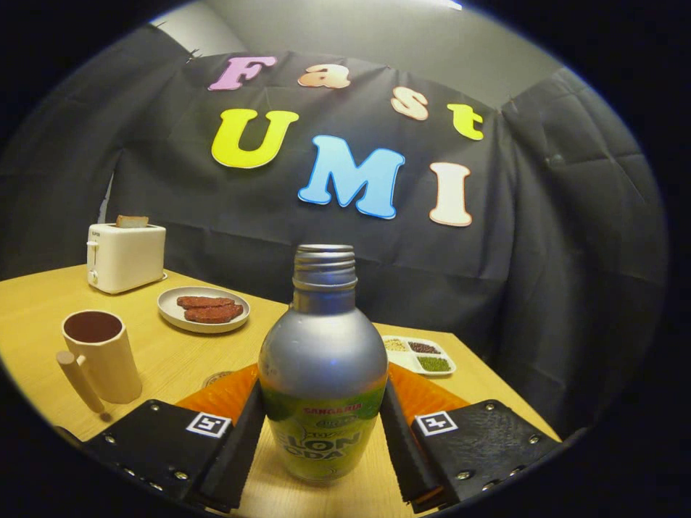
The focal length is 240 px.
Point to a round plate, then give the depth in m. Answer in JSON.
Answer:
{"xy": [204, 308], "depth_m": 0.385}

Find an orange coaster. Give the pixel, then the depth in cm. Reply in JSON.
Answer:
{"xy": [225, 393], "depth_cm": 8.8}

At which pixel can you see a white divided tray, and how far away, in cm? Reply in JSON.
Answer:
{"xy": [421, 353], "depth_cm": 42.6}

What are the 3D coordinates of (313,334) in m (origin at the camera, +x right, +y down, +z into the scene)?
(-0.013, 0.036, 0.093)

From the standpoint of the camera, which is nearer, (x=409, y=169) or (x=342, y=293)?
(x=342, y=293)

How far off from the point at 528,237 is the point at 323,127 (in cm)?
85.6

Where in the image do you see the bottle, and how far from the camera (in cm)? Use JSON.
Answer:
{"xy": [323, 361], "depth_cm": 8.6}

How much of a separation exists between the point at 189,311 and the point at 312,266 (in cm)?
39.3

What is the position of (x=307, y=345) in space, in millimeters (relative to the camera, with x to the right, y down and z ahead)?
(-15, 41, 90)

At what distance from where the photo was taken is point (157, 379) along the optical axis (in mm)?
177

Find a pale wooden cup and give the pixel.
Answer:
(102, 353)

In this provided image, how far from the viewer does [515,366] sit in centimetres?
53.4

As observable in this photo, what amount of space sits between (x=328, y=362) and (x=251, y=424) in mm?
51

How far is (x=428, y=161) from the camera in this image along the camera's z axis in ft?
2.537

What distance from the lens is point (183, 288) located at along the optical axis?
44.9 cm

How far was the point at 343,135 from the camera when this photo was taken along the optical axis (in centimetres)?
74.4

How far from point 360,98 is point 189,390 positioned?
110.3cm

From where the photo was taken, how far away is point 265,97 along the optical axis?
0.713 m

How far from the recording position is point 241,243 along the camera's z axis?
0.720 metres

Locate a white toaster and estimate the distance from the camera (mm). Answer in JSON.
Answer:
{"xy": [125, 256], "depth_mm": 366}

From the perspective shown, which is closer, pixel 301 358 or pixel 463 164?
pixel 301 358

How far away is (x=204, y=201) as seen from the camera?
705 mm

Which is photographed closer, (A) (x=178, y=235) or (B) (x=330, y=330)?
(B) (x=330, y=330)
